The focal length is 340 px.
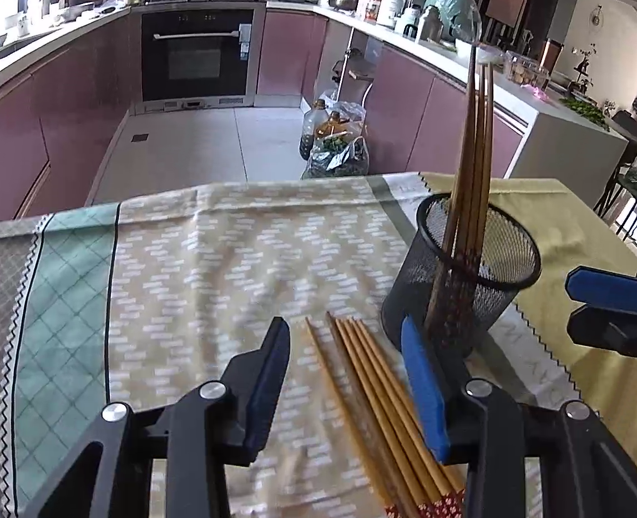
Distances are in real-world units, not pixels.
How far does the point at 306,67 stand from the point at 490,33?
7.361 feet

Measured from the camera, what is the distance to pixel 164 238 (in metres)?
0.285

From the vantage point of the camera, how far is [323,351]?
0.773 feet

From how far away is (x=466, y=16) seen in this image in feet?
4.104

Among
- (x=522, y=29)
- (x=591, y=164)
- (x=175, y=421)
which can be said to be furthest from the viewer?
(x=522, y=29)

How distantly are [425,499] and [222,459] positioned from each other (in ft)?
0.522

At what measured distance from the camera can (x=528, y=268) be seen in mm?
190

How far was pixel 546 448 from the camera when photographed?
59 millimetres

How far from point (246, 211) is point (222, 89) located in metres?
2.238

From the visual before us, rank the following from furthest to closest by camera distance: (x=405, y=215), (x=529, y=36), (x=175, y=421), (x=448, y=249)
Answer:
(x=529, y=36), (x=405, y=215), (x=448, y=249), (x=175, y=421)

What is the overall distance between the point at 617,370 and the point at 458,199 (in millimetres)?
258

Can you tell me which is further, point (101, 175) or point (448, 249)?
point (101, 175)

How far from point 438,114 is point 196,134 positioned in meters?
1.525

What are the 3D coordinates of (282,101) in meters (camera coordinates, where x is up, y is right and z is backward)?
(1.157, -0.285, -2.340)

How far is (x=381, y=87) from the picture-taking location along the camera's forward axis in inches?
50.36

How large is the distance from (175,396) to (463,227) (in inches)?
8.65

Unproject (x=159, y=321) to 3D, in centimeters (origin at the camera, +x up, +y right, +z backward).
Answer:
(-4.6, -11.6, -22.8)

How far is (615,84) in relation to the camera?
3.353m

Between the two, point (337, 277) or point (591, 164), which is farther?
point (591, 164)

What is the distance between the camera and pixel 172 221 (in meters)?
0.297

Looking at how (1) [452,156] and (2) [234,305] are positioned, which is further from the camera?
(1) [452,156]

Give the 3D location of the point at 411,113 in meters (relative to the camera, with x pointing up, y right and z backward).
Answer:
(0.512, 0.323, -1.096)

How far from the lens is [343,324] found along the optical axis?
25.2 centimetres
